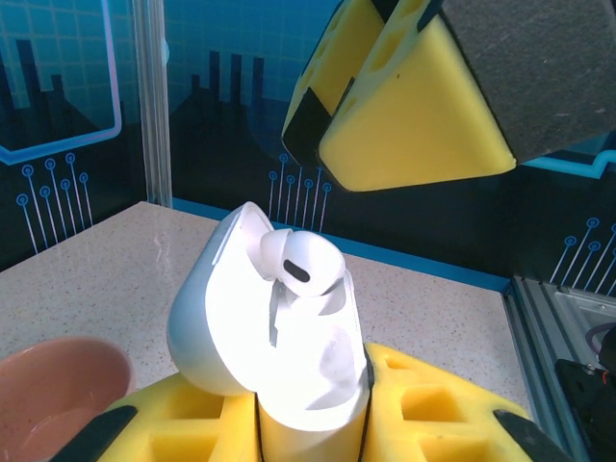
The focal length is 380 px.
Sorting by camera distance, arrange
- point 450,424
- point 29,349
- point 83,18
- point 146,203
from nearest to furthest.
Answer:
point 450,424 → point 29,349 → point 83,18 → point 146,203

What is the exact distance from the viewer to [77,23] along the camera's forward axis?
558 mm

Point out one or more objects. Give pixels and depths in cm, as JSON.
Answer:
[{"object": "white charging case", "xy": [279, 356], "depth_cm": 7.7}]

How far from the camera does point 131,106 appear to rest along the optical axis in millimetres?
698

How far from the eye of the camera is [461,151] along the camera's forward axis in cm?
7.7

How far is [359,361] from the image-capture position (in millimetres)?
77

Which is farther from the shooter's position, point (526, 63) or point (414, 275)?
point (414, 275)

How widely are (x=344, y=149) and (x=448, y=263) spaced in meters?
0.669

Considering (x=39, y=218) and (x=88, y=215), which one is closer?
(x=39, y=218)

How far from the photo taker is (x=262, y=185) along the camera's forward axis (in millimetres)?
754

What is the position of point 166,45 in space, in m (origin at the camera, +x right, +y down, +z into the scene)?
(-0.263, -0.343, 0.689)

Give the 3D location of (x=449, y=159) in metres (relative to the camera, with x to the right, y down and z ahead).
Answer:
(0.030, -0.015, 0.079)

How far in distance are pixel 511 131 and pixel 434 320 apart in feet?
1.673

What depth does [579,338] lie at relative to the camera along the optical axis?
532 millimetres

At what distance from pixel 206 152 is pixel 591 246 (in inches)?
28.21

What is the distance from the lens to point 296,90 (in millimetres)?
143

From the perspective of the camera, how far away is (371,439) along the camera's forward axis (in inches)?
2.63
